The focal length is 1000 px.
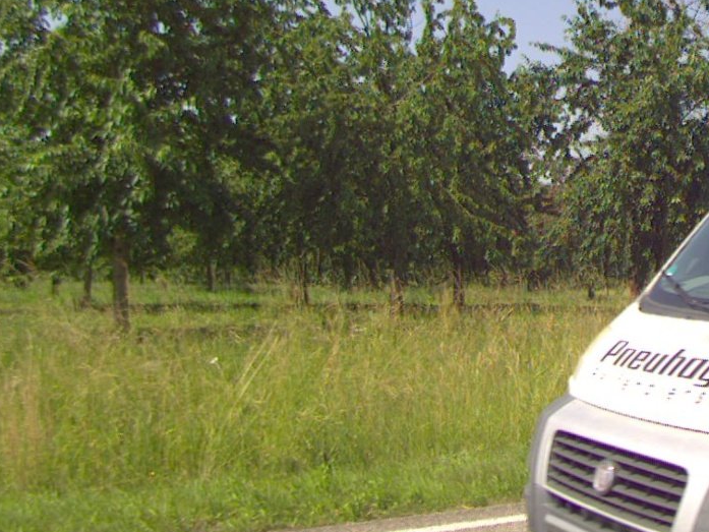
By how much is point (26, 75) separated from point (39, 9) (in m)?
0.92

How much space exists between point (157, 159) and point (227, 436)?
20.3 feet

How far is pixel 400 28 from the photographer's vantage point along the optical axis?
800 inches

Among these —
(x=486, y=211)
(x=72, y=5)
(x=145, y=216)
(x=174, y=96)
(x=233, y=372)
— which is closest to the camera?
(x=233, y=372)

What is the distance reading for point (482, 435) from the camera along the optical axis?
857 centimetres

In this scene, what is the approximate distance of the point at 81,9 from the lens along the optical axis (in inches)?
578

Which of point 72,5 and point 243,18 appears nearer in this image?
point 72,5

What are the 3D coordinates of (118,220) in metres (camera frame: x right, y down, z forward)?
(-3.19, -0.63, 15.41)

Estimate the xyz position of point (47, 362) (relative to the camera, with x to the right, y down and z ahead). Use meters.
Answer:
(-2.59, 0.81, 9.75)

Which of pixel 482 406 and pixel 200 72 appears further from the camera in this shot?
pixel 200 72

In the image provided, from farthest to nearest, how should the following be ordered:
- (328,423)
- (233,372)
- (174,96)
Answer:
(174,96)
(233,372)
(328,423)

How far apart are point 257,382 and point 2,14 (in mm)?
9490

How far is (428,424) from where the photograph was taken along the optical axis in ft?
28.5

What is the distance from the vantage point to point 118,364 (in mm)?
9719

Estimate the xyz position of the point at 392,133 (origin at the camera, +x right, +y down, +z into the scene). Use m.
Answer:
(0.73, -2.32, 18.62)

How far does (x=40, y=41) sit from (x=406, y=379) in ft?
36.0

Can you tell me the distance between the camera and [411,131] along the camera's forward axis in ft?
65.3

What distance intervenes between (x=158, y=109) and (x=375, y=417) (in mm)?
8808

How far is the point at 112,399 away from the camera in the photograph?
8383 millimetres

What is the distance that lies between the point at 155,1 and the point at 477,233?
6.97 metres

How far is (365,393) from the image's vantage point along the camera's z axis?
933cm

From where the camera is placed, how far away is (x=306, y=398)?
8574mm

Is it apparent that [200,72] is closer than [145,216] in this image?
Yes
